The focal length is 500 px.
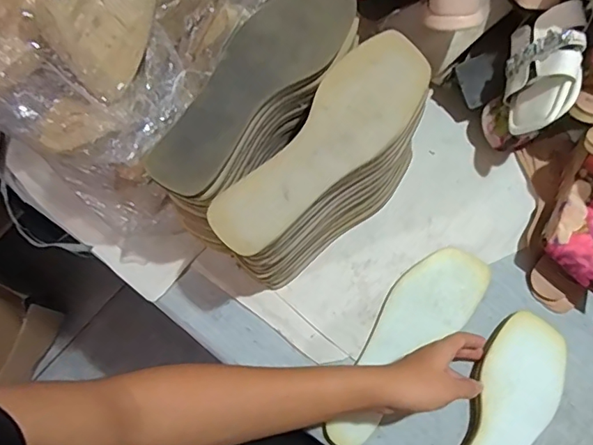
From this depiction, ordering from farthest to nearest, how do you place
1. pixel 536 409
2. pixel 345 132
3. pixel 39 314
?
pixel 39 314 > pixel 536 409 > pixel 345 132

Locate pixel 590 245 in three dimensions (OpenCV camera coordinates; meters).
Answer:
(0.299, 0.022, 0.483)

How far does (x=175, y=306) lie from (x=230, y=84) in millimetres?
253

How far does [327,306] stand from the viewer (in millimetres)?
555

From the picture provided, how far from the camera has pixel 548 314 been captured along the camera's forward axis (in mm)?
530

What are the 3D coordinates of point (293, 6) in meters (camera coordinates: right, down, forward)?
(0.000, -0.198, 0.486)

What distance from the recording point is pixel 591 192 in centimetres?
50.6

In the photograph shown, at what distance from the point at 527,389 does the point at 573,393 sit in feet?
0.21

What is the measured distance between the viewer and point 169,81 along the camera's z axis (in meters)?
0.47

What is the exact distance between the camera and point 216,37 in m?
0.52

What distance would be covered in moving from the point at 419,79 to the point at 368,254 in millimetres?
207

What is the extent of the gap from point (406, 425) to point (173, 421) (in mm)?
269

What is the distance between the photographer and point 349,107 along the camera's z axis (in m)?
0.44

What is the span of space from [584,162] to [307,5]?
32.8 cm

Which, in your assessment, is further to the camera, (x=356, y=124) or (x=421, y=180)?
(x=421, y=180)

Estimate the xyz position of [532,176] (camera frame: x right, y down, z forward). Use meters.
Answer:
(0.282, -0.055, 0.580)

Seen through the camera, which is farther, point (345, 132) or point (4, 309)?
point (4, 309)

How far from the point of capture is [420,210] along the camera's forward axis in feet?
1.93

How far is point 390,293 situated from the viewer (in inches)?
21.50

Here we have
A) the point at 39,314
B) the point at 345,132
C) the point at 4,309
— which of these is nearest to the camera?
the point at 345,132

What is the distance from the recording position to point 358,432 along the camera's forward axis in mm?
498

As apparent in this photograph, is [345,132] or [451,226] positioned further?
[451,226]

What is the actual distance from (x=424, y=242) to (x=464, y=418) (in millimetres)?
198
